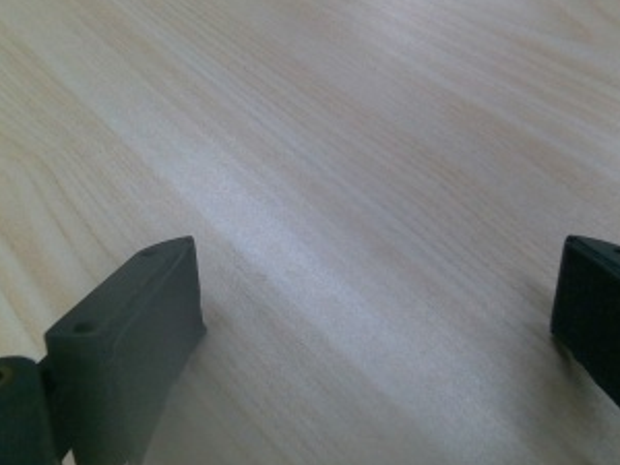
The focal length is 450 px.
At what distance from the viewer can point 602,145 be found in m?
0.123

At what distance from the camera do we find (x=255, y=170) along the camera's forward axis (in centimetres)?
12.5

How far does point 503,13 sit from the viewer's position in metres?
0.152

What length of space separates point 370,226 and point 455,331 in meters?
0.033

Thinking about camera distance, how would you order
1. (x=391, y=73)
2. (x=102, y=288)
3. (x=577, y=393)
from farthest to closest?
1. (x=391, y=73)
2. (x=577, y=393)
3. (x=102, y=288)

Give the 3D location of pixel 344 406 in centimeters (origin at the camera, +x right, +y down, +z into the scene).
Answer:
(0.7, 3.7, 9.4)

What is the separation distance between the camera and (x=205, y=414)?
95mm

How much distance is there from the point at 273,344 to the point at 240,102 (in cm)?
7.5

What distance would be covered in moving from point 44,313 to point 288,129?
78mm

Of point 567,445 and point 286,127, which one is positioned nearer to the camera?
point 567,445

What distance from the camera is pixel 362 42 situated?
0.484ft

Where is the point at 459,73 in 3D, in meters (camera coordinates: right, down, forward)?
(0.047, -0.050, 0.139)

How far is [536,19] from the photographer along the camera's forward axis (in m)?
0.149

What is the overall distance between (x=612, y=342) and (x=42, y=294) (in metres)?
0.122

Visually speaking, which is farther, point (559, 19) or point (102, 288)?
point (559, 19)

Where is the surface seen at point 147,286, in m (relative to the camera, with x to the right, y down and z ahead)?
(-0.026, 0.009, 0.073)

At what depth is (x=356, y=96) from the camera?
0.447 feet

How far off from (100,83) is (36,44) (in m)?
0.032

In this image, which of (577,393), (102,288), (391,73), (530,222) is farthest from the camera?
(391,73)

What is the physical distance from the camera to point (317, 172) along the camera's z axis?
12.3 centimetres

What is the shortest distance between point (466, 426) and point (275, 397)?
1.59 inches

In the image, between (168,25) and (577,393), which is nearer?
(577,393)

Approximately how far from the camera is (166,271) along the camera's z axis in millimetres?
78
